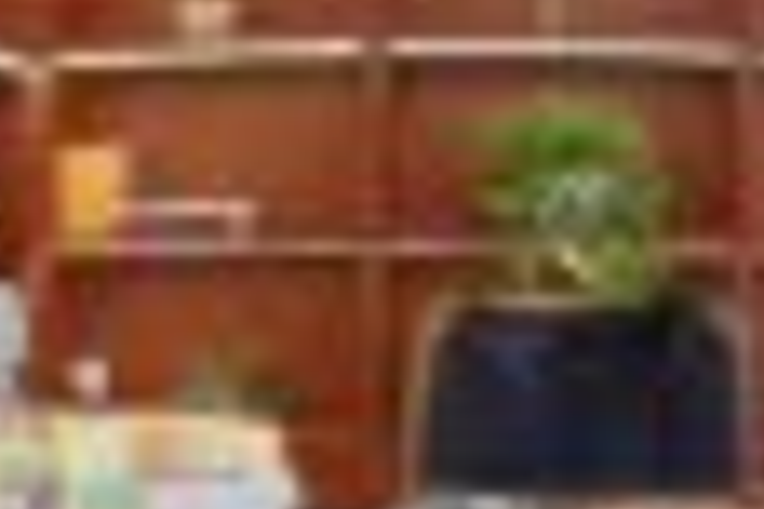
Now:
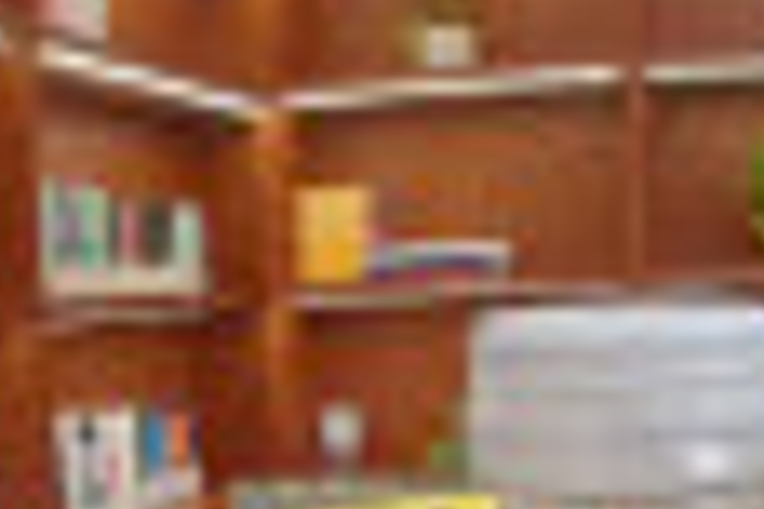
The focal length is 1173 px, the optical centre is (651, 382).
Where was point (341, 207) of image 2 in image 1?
[100, 165]
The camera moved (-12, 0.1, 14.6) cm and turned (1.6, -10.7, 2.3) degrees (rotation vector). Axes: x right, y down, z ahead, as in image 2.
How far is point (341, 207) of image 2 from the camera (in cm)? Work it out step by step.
Same point in image 1: (100, 165)
Lens distortion: too large to triangulate
Depth ≈ 256.2 cm
